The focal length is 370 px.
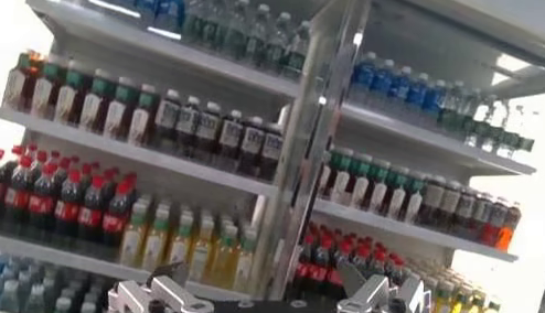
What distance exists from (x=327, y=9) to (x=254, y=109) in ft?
1.44

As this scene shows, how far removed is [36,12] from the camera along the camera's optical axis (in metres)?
1.11

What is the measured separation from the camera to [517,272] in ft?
5.01

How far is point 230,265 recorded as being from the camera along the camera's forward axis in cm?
114.4

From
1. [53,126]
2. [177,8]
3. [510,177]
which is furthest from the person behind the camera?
[510,177]

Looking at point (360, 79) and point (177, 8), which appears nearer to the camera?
point (177, 8)

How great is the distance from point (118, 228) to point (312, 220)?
0.81 m

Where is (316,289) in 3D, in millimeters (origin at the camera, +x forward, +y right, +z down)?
(1221, 146, 450)

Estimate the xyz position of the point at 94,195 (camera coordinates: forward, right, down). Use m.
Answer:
(1.038, -0.532, 0.116)

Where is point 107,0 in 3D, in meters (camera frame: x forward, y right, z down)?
(1.132, -0.520, -0.490)

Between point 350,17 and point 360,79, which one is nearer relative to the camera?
point 350,17

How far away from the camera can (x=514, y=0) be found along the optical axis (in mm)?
1239

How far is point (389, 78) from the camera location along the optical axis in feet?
4.48

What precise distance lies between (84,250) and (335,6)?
3.543ft

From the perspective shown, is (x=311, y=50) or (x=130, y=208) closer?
(x=130, y=208)

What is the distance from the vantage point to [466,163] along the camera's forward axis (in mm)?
1642

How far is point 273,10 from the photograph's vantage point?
1260mm

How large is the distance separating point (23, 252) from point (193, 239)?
0.49 metres

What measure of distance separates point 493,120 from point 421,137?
33.9 cm

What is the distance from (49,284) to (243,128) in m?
0.78

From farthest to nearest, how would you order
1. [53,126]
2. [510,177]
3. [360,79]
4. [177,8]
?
[510,177], [360,79], [177,8], [53,126]

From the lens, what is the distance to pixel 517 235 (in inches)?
62.89

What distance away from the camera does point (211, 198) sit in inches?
57.00
